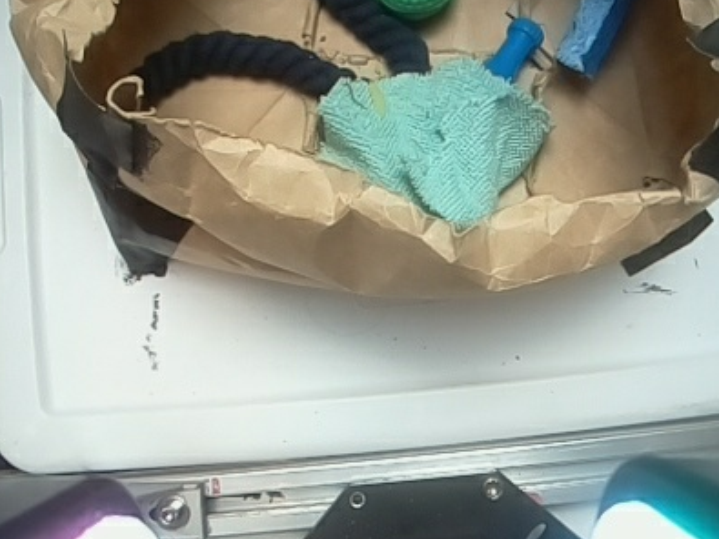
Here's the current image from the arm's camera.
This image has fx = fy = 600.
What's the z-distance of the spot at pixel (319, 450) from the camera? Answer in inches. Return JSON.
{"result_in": 11.3}
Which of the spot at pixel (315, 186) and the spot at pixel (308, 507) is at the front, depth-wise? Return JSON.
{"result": "spot at pixel (315, 186)"}
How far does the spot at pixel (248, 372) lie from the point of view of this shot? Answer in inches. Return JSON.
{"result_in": 11.5}
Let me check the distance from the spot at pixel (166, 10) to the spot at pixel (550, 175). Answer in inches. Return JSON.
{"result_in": 8.3}
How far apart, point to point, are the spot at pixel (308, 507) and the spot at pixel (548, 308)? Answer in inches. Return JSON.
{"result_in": 6.0}
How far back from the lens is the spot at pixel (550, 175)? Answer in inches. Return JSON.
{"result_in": 11.4}
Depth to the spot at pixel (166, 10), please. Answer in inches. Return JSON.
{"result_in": 12.2}
